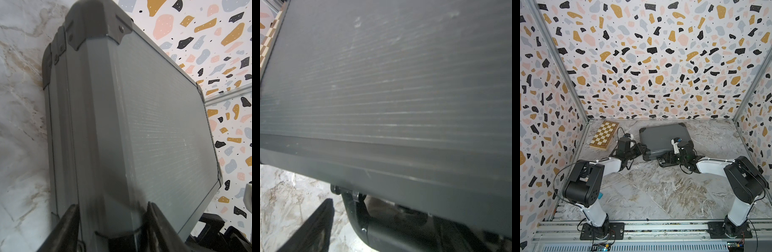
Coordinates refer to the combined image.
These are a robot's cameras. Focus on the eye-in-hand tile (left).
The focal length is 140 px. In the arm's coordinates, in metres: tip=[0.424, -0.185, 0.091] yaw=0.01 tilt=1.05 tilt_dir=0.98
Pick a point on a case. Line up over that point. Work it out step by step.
Case: pixel (153, 109)
Going straight down, the gripper lands at: (113, 211)
Error right in the picture: about 0.035 m
Error up in the picture: about 0.077 m
Picture right, in the arm's axes = (cos(yaw), sin(yaw)) = (cos(0.01), sin(0.01)) = (1.000, 0.010)
Picture up, in the arm's axes = (-sin(yaw), cos(yaw)) = (-0.010, 1.000)
Move = error right * picture right + error up * picture up = 0.035 * (1.000, 0.010) + 0.077 * (-0.010, 1.000) = (0.034, 0.077) m
Goal = tip + move = (0.424, -0.185) + (0.034, 0.077) = (0.458, -0.108) m
Length of the move = sqrt(0.034^2 + 0.077^2) = 0.084 m
Lined up before moving (within 0.02 m)? 0.084 >= 0.02, so no
